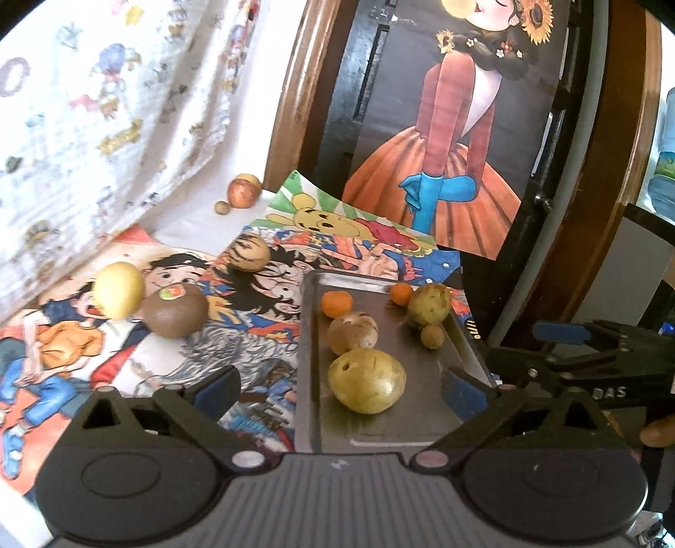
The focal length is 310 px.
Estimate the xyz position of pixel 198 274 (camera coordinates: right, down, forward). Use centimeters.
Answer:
(-17.9, -2.3, 36.7)

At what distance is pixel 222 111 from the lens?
461 millimetres

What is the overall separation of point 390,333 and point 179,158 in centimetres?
39.1

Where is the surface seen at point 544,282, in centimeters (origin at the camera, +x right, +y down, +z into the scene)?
(69.7, -3.2, 90.5)

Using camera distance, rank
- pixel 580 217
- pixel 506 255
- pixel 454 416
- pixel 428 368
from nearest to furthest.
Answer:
pixel 454 416
pixel 428 368
pixel 580 217
pixel 506 255

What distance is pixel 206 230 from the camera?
18.89 inches

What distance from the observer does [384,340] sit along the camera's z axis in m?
0.344

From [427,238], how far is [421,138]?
0.349 m

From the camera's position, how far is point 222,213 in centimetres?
55.2

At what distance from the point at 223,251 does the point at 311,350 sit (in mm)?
227

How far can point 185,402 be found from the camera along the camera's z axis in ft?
0.275

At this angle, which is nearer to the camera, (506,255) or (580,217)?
(580,217)

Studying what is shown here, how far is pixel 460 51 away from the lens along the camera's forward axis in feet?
2.213

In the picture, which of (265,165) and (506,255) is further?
(506,255)

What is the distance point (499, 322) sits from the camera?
115.7 cm

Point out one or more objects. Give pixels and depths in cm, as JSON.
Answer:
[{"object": "metal tray", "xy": [310, 337], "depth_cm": 30.0}, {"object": "striped fruit", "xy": [249, 253], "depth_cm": 37.6}, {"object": "yellow pear", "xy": [367, 380], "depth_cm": 22.7}]

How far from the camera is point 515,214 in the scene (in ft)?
3.109

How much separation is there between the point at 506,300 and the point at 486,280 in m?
0.142
